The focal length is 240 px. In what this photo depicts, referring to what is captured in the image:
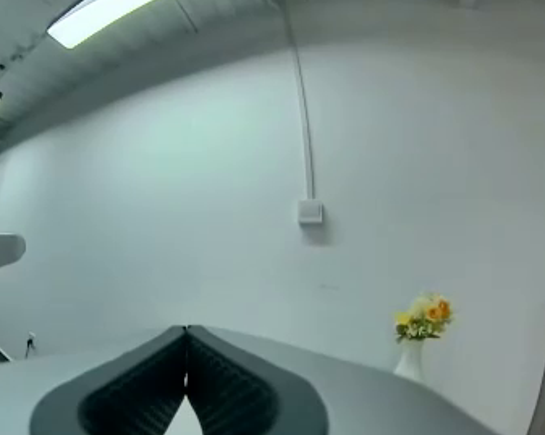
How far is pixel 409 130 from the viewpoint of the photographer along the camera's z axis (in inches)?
37.68

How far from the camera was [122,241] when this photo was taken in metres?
1.07

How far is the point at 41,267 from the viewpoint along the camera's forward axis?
1.14 metres

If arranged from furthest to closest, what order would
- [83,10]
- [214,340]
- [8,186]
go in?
[8,186] > [83,10] > [214,340]

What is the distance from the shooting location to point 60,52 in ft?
3.69

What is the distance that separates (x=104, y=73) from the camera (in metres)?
1.44

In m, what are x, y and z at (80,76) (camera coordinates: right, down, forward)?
(-1.539, -1.223, 1.422)

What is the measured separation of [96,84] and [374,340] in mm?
2345

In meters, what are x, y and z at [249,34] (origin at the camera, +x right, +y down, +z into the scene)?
(-0.063, -1.040, 1.208)

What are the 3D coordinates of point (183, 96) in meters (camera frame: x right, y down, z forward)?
(-0.460, -0.683, 1.197)

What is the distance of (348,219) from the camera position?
0.93 metres

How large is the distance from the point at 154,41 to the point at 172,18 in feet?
0.78

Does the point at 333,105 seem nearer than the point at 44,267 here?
Yes

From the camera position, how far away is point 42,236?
3.925ft

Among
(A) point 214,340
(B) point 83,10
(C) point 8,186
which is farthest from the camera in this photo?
(C) point 8,186

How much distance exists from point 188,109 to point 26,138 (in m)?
2.02

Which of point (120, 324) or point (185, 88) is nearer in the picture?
point (120, 324)

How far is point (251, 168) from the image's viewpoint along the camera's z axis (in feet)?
3.39

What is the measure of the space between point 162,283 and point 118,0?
132.9 centimetres

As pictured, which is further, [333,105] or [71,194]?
[71,194]

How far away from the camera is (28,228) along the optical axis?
49.03 inches

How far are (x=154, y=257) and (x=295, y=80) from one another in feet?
3.51

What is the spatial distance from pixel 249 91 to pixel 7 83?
2.33m
